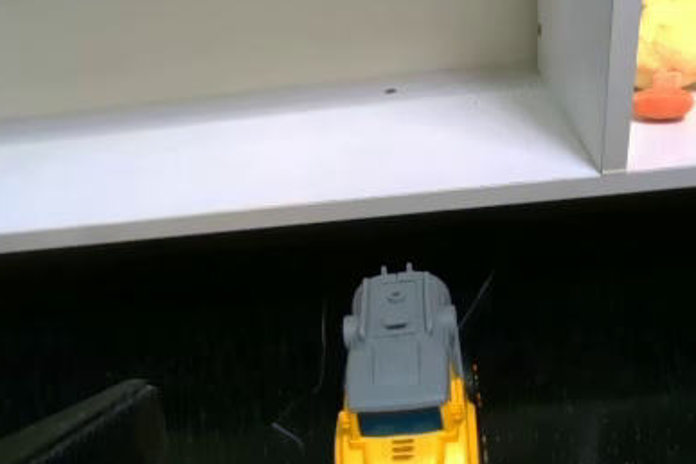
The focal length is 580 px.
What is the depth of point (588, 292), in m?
0.361
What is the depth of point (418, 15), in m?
0.427
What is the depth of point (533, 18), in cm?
42.9
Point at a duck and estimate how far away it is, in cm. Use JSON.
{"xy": [684, 17], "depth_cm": 32.7}
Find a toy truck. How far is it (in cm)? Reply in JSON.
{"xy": [409, 421], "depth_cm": 22.0}
